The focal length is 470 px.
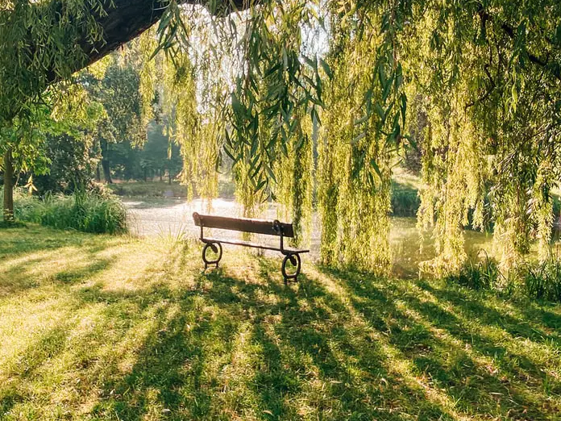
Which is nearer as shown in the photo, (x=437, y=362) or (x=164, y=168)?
(x=437, y=362)

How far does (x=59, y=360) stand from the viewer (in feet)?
12.3

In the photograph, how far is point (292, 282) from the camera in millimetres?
6418

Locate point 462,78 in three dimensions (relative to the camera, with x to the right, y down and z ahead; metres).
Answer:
(1.93, -1.40, 4.84)

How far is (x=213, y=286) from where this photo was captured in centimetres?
618

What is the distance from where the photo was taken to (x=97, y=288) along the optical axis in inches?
238

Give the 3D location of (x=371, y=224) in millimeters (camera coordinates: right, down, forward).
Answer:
(1260, 195, 6401)

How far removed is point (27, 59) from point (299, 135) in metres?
2.40

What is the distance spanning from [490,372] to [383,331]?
3.67 feet

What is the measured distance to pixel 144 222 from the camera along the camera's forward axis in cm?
1609

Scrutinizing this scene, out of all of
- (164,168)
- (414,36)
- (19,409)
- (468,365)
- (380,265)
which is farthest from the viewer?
(164,168)

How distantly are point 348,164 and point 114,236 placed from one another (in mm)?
6542

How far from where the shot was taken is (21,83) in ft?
10.6

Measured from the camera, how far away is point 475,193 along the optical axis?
5.80 meters

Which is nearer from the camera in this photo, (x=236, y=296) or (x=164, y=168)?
(x=236, y=296)

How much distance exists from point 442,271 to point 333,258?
1679mm

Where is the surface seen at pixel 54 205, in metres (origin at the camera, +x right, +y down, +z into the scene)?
(-6.10, -0.14, 13.02)

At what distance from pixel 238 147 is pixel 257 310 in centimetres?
308

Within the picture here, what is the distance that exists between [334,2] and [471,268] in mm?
4481

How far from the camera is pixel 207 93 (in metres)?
4.18

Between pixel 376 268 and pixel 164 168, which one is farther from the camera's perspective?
pixel 164 168

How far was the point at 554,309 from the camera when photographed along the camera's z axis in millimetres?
5082

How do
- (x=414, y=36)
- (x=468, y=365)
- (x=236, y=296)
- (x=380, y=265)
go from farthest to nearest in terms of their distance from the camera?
(x=380, y=265)
(x=236, y=296)
(x=414, y=36)
(x=468, y=365)
